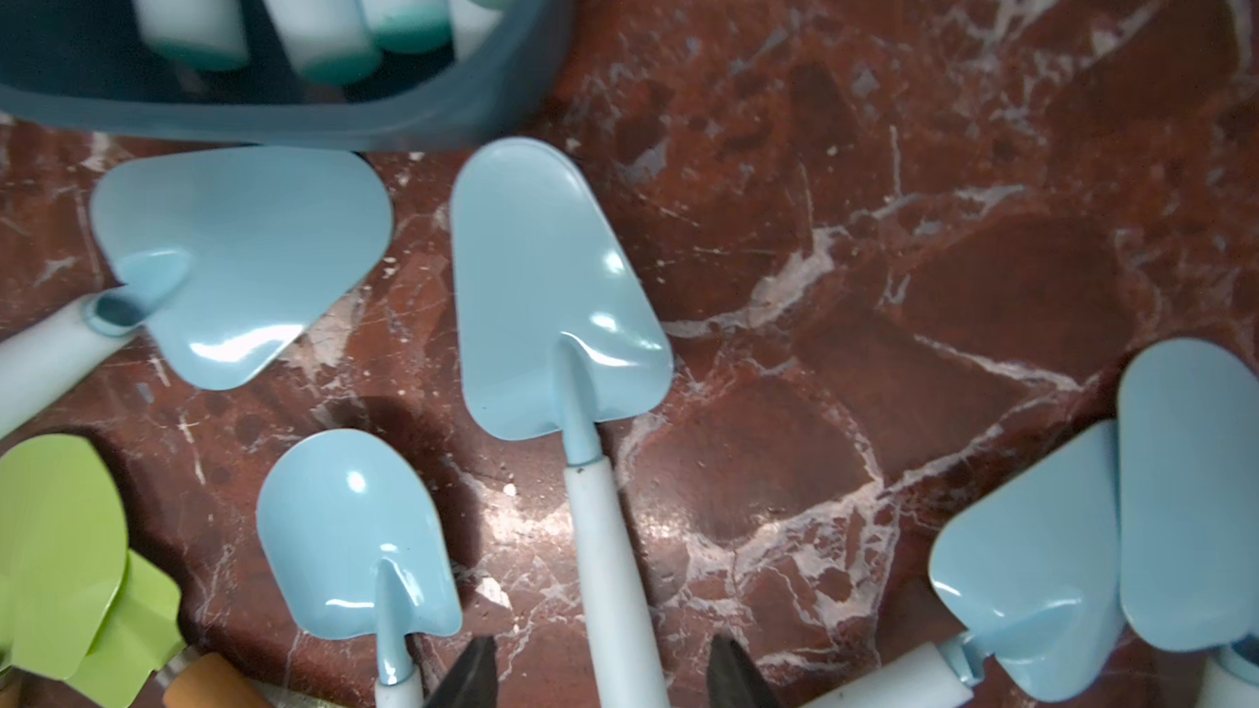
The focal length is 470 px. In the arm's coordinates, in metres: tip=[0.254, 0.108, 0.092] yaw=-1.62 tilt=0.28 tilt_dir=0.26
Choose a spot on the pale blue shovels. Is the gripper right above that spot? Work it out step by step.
Pale blue shovels: pixel (561, 293)
Where the gripper would land: (623, 493)
Error right in the image ~ -0.022 m
Error up in the image ~ 0.066 m
Image right, in the arm's axes = (cos(yaw), sin(yaw)) = (cos(-1.62), sin(-1.62)) = (-0.049, -0.999)
Image up, in the arm's axes = (-sin(yaw), cos(yaw)) = (0.999, -0.049)
Move = error right * image right + error up * image up = -0.022 * (-0.049, -0.999) + 0.066 * (0.999, -0.049) = (0.067, 0.019) m
Target = tip + move = (0.254, 0.108) + (0.067, 0.019) = (0.321, 0.127) m
Length of the move = sqrt(0.067**2 + 0.019**2) = 0.070 m
Lined up (within 0.02 m)? 0.070 >= 0.02, so no
